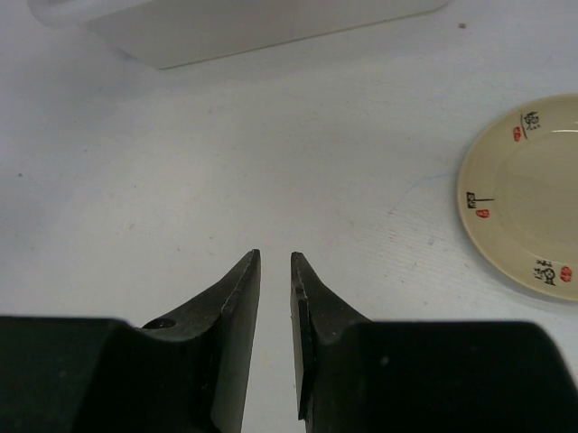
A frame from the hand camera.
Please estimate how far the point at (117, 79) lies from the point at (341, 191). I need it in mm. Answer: about 317 millimeters
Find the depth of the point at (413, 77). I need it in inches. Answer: about 12.4 inches
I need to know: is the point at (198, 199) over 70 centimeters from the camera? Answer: no
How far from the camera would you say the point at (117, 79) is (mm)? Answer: about 429 millimeters
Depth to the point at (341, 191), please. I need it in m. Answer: about 0.313 meters
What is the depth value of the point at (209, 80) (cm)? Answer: about 38.5 centimeters
